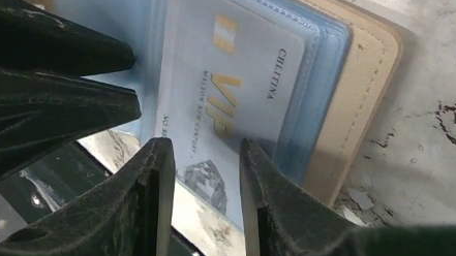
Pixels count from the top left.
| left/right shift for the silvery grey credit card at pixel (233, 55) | right: 0.9cm |
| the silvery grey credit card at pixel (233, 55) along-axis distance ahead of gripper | 1.8cm |
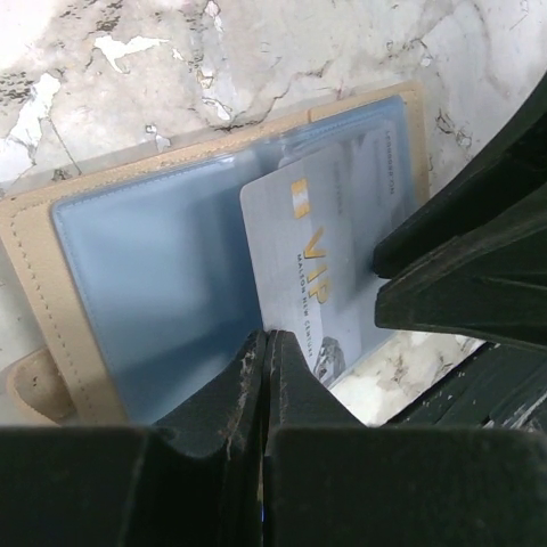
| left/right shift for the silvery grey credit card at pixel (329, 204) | right: 2.0cm |
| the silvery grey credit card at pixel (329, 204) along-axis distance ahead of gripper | 5.2cm |
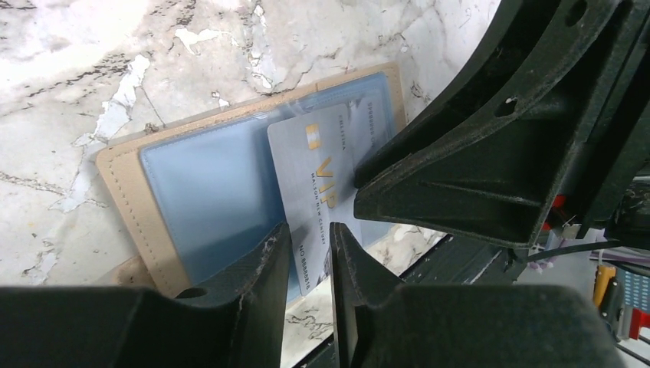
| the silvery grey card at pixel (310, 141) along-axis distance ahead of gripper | 4.0cm |
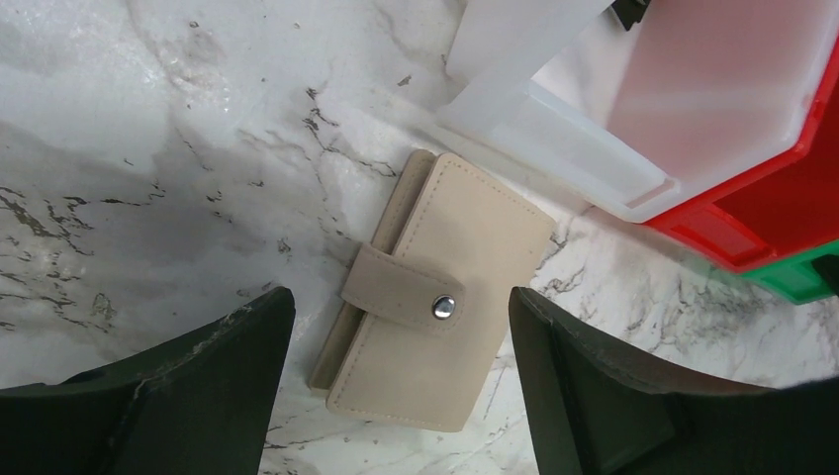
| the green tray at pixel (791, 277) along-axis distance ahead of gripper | 8.2cm |
